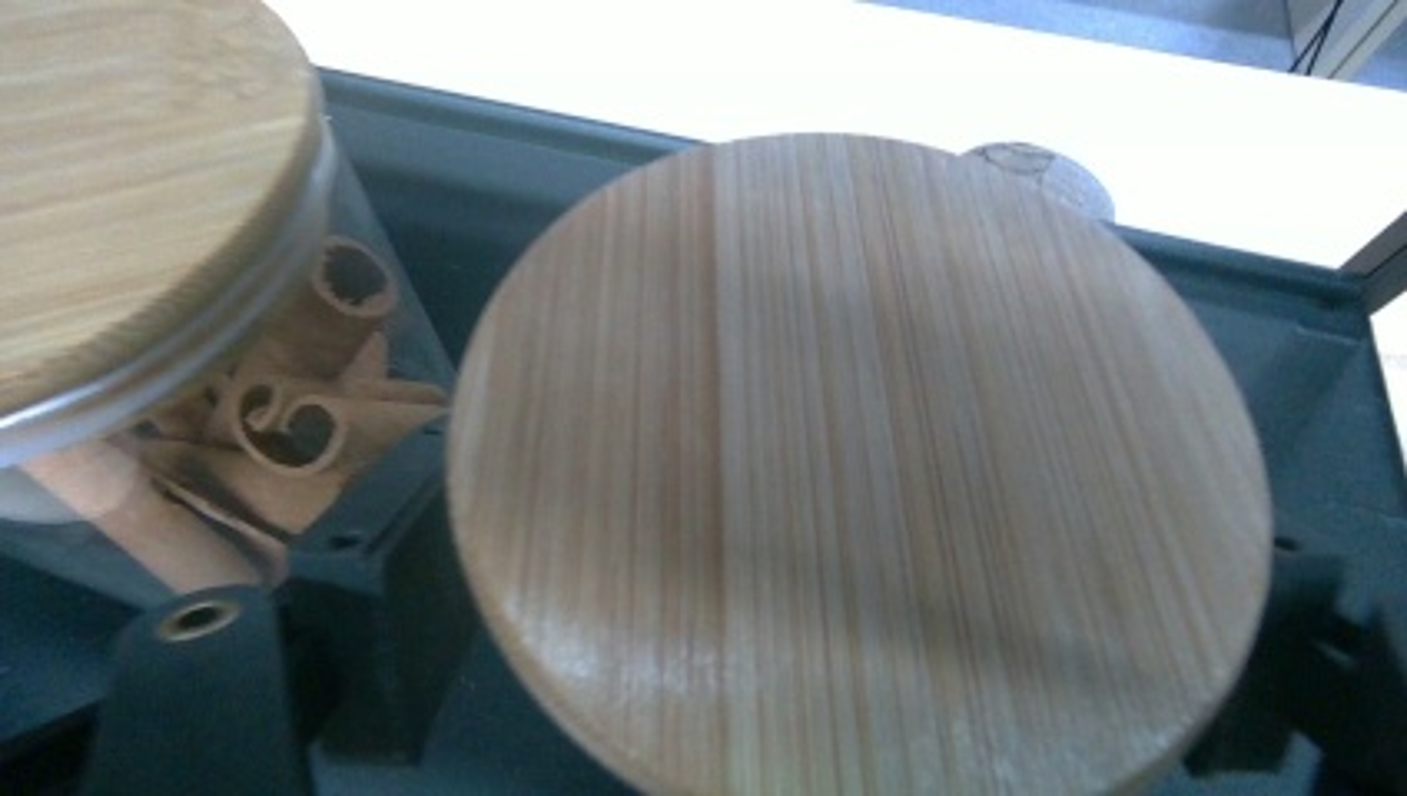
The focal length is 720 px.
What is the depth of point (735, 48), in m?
0.25
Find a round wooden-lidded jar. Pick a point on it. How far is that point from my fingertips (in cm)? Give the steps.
Where the fingertips would meet: pixel (759, 439), depth ≈ 11.2 cm
Round wooden-lidded jar: pixel (854, 465), depth ≈ 5.4 cm
Ahead = object depth - fingertip depth = 5.4 - 11.2 = -5.8 cm
Right of the fingertips ≈ 0.2 cm
Down from the fingertips ≈ -0.1 cm
Straight-line distance = sqrt(ahead^2 + right^2 + down^2) = sqrt((-5.8)^2 + 0.2^2 + (-0.1)^2) = 5.8 cm
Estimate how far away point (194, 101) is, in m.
0.08
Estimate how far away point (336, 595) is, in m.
0.07
